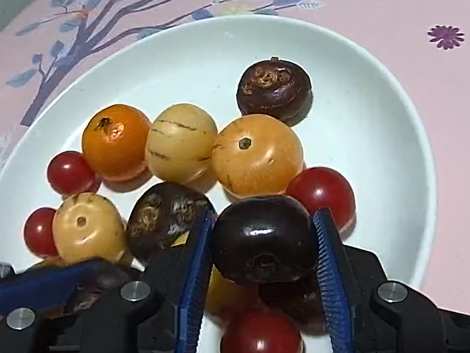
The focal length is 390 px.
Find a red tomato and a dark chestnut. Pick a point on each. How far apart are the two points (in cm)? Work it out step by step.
Red tomato: pixel (262, 343), depth ≈ 11.8 cm
Dark chestnut: pixel (262, 238), depth ≈ 10.7 cm
Difference in the image plane ≈ 4.3 cm
Depth difference = 11.8 - 10.7 = 1.1 cm
Distance = √(difference in the image plane² + depth difference²) = √(4.3² + 1.1²) = 4.4 cm
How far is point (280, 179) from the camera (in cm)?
17.0
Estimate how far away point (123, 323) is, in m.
0.07
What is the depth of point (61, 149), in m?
0.24
